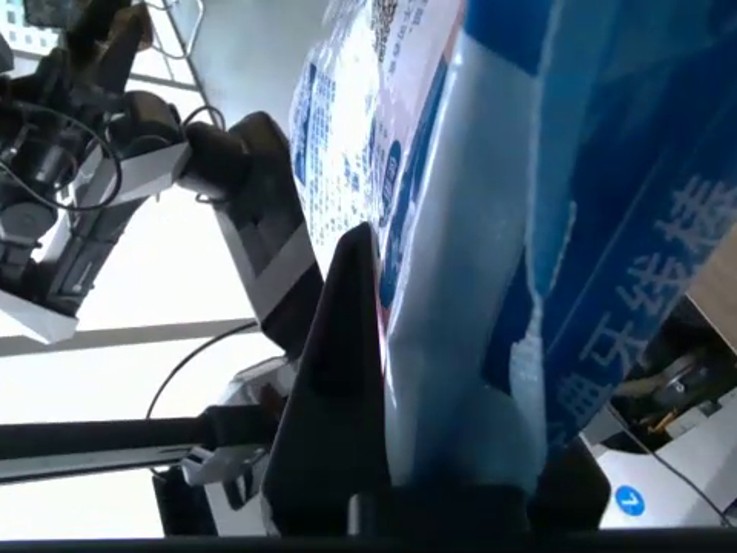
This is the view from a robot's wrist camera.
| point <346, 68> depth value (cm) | 12.0 |
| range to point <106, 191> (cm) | 58.6 |
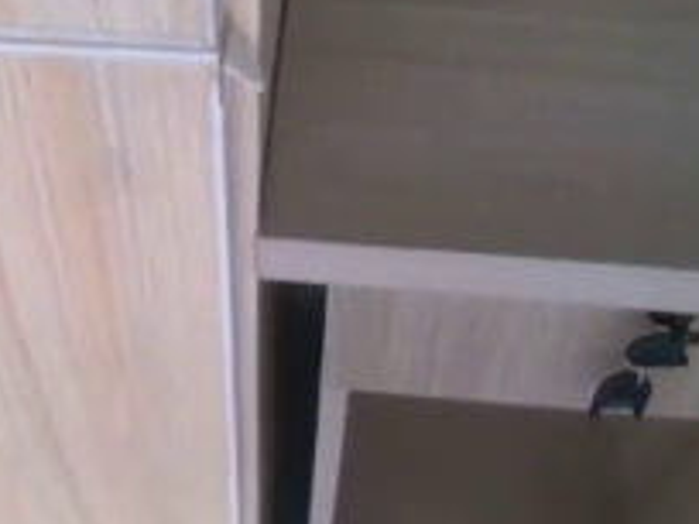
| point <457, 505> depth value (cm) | 98.0 |
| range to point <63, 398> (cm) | 50.9 |
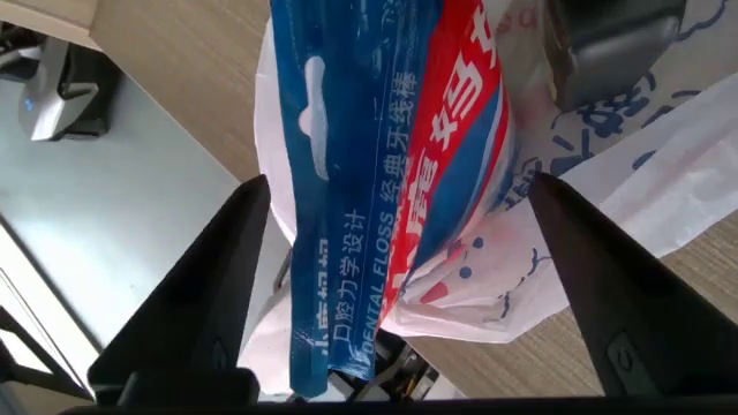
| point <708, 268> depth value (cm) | 17.4 |
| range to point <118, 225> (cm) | 149.5 |
